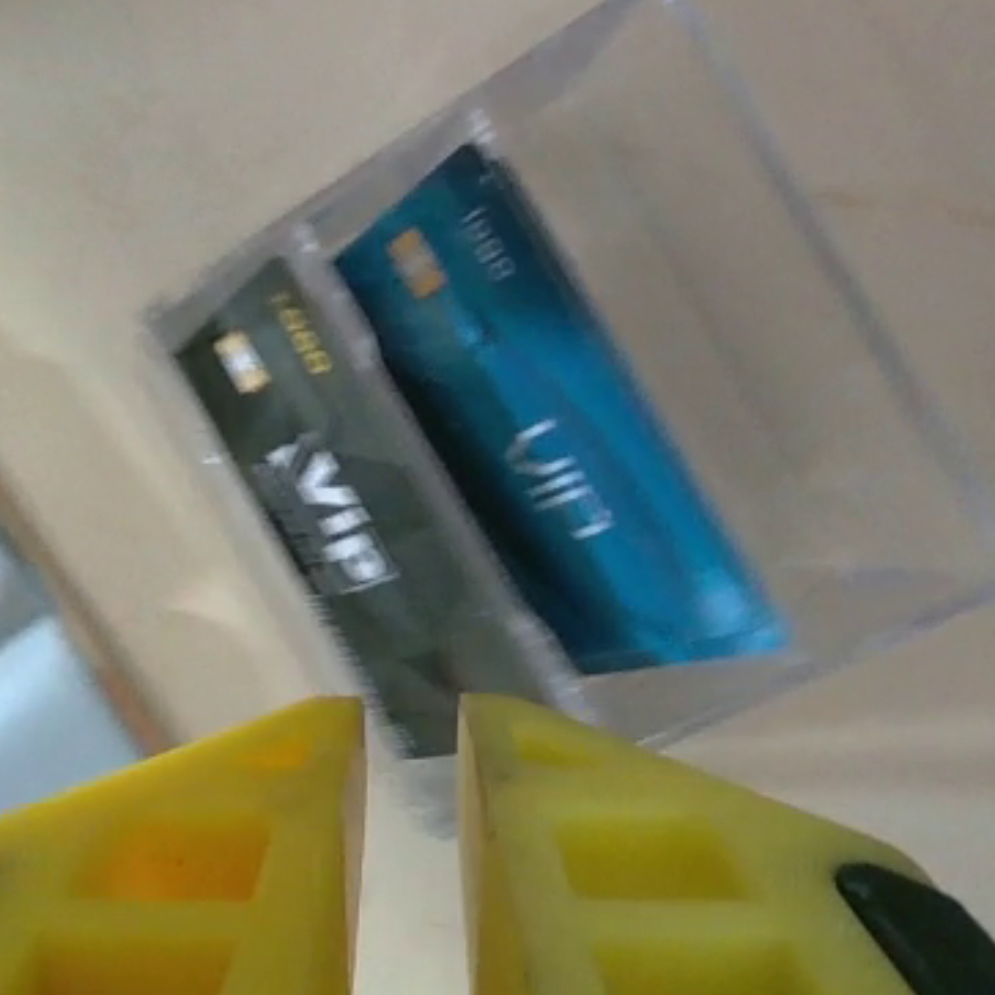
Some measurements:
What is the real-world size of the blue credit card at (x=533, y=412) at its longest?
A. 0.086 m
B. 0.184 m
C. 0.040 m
A. 0.086 m
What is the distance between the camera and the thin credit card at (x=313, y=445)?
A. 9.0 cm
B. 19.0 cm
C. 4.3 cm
B. 19.0 cm
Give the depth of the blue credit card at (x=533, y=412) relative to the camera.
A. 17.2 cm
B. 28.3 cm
A. 17.2 cm
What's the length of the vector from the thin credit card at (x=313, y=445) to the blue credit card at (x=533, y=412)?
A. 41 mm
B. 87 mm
A. 41 mm
